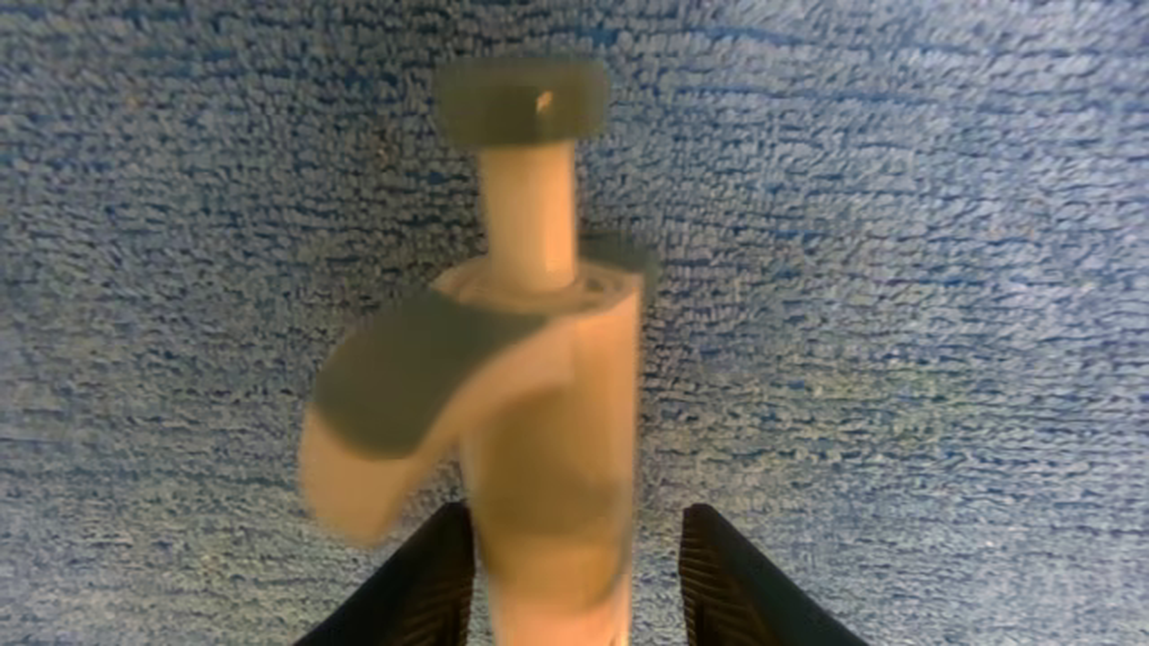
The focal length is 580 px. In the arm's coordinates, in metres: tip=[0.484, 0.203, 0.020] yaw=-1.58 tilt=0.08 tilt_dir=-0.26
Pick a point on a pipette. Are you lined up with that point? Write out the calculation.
Pipette: at (546, 447)
Going straight down, the gripper lands at: (564, 539)
Error right in the picture ≈ -0.002 m
Error up in the picture ≈ 0.018 m
Picture right, in the arm's axes = (cos(yaw), sin(yaw)) = (cos(-1.58), sin(-1.58)) = (-0.009, -1.000)
Picture up, in the arm's axes = (-sin(yaw), cos(yaw)) = (1.000, -0.009)
Move = error right × picture right + error up × picture up = -0.002 × (-0.009, -1.000) + 0.018 × (1.000, -0.009) = (0.018, 0.002) m
New position = tip + move = (0.484, 0.203) + (0.018, 0.002) = (0.502, 0.205) m
Length of the move = √(0.018² + 0.002²) = 0.018 m
Lined up (within 0.02 m)? 0.018 < 0.02, so yes
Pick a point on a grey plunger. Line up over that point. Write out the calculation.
Grey plunger: at (523, 99)
Going straight down, the gripper lands at: (564, 539)
Error right in the picture ≈ -0.006 m
Error up in the picture ≈ 0.069 m
Picture right, in the arm's axes = (cos(yaw), sin(yaw)) = (cos(-1.58), sin(-1.58)) = (-0.009, -1.000)
Picture up, in the arm's axes = (-sin(yaw), cos(yaw)) = (1.000, -0.009)
Move = error right × picture right + error up × picture up = -0.006 × (-0.009, -1.000) + 0.069 × (1.000, -0.009) = (0.069, 0.005) m
New position = tip + move = (0.484, 0.203) + (0.069, 0.005) = (0.553, 0.208) m
Length of the move = √(0.069² + 0.005²) = 0.069 m
Lined up before moving (within 0.02 m)? 0.069 ≥ 0.02, so no
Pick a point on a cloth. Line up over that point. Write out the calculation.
Cloth: at (934, 270)
Going straight down, the gripper lands at: (564, 539)
Error right in the picture ≈ 0.065 m
Error up in the picture ≈ 0.040 m
Picture right, in the arm's axes = (cos(yaw), sin(yaw)) = (cos(-1.58), sin(-1.58)) = (-0.009, -1.000)
Picture up, in the arm's axes = (-sin(yaw), cos(yaw)) = (1.000, -0.009)
Move = error right × picture right + error up × picture up = 0.065 × (-0.009, -1.000) + 0.040 × (1.000, -0.009) = (0.039, -0.065) m
New position = tip + move = (0.484, 0.203) + (0.039, -0.065) = (0.523, 0.138) m
Length of the move = √(0.039² + (-0.065)²) = 0.076 m
Lined up before moving (within 0.02 m)? 0.076 ≥ 0.02, so no
